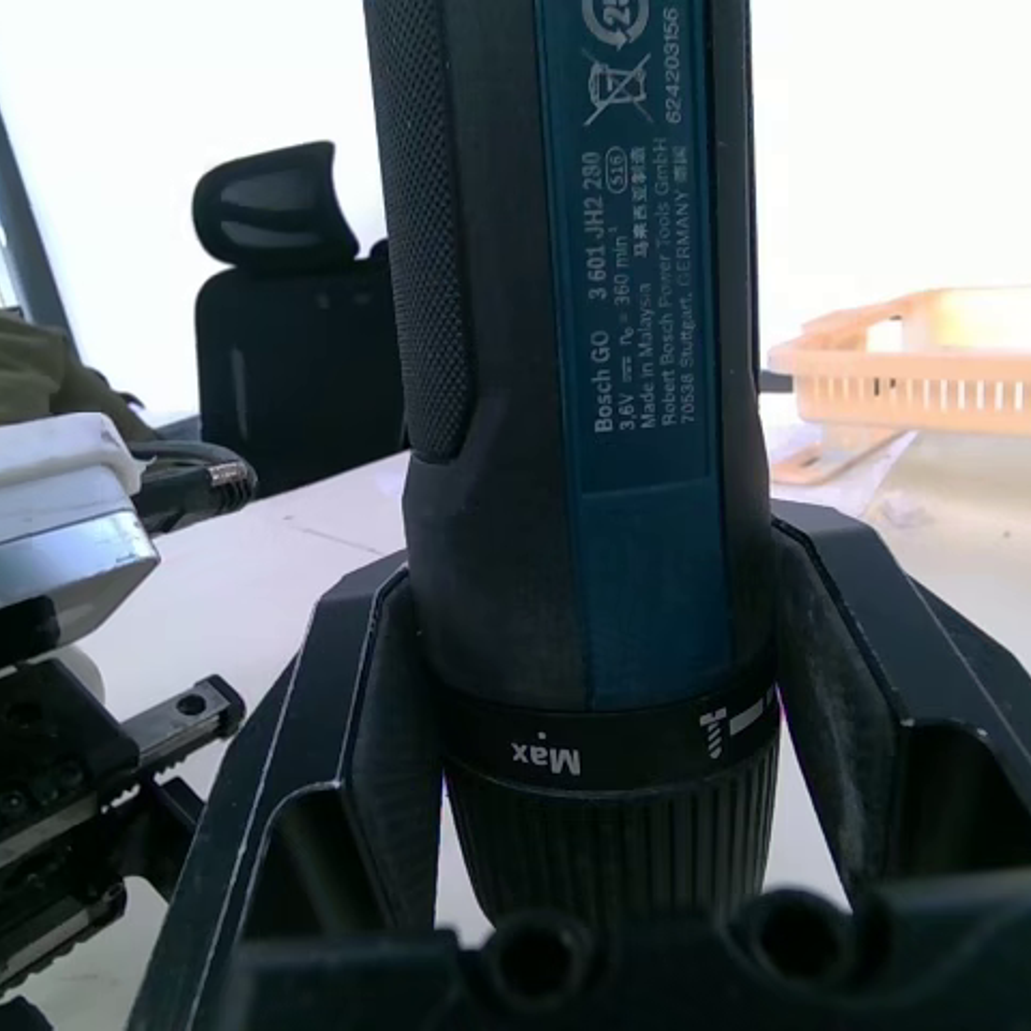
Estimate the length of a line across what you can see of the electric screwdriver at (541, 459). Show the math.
Physical span ≈ 3.2 cm
Edge pixels: (411, 466), (763, 449)
Apparent span = √((763 − 411)² + (466 − 449)²) = 352 px
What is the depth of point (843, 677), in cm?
6.7
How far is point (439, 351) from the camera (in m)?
0.071
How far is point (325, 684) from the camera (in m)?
0.069
